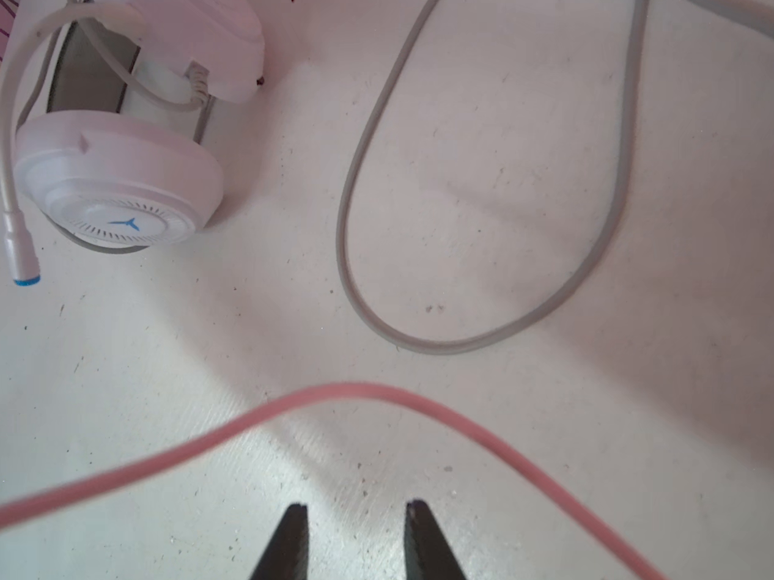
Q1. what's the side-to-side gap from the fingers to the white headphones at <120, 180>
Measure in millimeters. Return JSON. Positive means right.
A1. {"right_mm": -107}

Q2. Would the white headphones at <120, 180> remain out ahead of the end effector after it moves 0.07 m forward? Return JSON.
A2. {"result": true}

